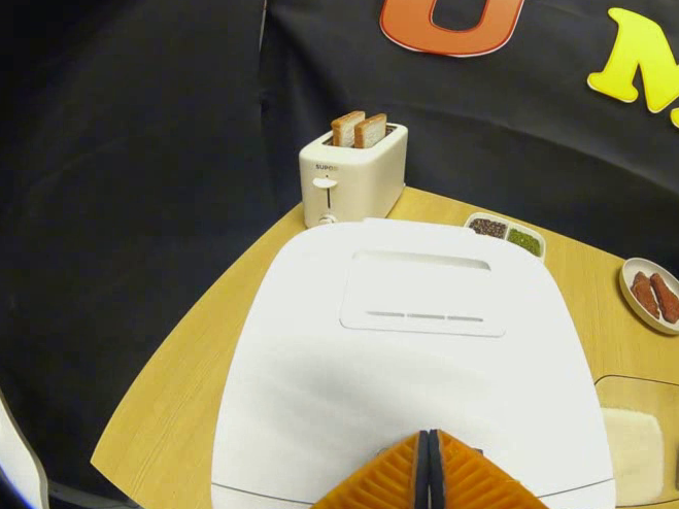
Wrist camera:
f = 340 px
Q: Tell me the distance from the camera to the rice cooker at (x=411, y=355).
A: 6.8 in.
Q: How long would a straight line from the rice tray at (x=653, y=438) to the rice cooker at (x=411, y=355) be?
A: 15.0 in.
Q: closer one? the rice tray at (x=653, y=438) / the spot at (x=379, y=90)
A: The rice tray at (x=653, y=438).
Q: Give the depth of the spot at (x=193, y=411) relative to the camera.
A: 12.6 in.
Q: Straight-line distance, the spot at (x=193, y=411) to the spot at (x=379, y=90)?
A: 27.6 in.
